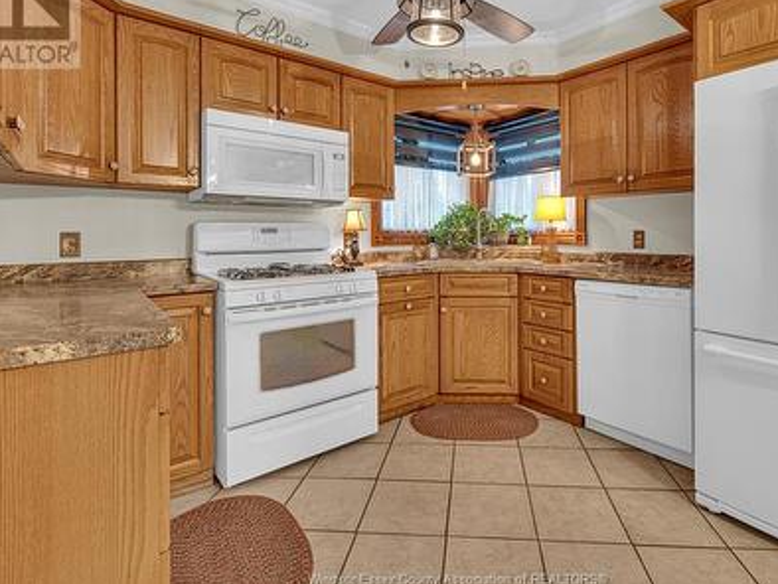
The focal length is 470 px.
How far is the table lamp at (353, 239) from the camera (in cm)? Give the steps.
Endpoints: (356, 207), (351, 264)
Actual span ≈ 39.2 cm
Span in the image = √((356 - 351)² + (264 - 207)²) = 57 px
Depth = focal length × actual span / span in the image = 470 × 39.2 / 57 = 323.2 cm
